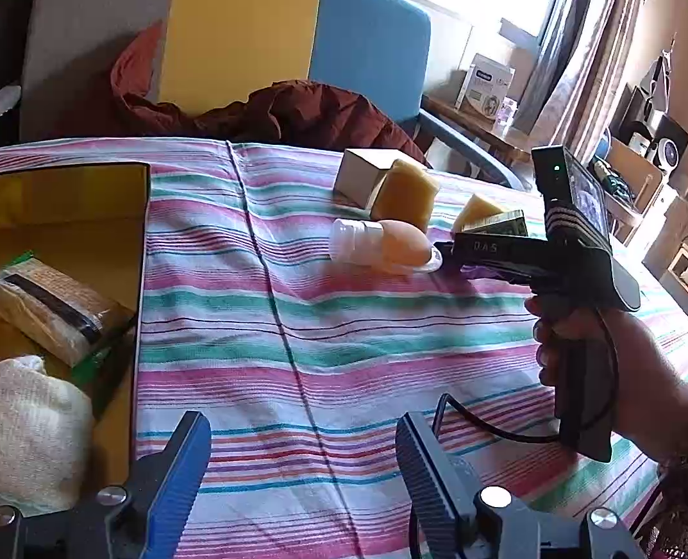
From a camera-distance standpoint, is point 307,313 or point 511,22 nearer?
point 307,313

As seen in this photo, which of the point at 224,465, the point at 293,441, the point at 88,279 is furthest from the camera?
the point at 88,279

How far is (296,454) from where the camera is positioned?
174 mm

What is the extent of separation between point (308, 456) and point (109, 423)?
100 millimetres

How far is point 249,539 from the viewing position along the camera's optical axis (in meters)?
0.134

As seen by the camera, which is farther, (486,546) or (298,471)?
(298,471)

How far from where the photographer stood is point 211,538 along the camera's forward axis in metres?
0.129

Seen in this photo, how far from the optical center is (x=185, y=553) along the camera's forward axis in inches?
4.72

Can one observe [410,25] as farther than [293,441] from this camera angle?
Yes

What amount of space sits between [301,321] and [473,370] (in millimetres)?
125

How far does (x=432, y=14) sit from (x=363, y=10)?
1.669 ft

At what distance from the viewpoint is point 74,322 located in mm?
162

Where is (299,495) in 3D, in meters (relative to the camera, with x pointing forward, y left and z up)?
(0.157, 0.018, -0.097)

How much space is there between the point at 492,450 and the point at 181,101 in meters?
0.973

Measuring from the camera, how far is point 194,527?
0.130 meters

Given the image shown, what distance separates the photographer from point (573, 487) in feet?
0.663

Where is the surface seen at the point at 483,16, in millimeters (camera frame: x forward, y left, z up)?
(1319, -617, 1116)

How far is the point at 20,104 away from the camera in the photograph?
26.07 inches

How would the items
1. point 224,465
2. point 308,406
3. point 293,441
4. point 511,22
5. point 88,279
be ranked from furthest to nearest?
point 511,22 → point 88,279 → point 308,406 → point 293,441 → point 224,465

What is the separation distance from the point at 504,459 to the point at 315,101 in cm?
63.6

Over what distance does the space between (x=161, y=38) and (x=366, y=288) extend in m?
0.857

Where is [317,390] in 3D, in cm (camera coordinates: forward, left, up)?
(21.2, 1.4, -6.1)

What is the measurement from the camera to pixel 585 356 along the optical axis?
0.223 meters
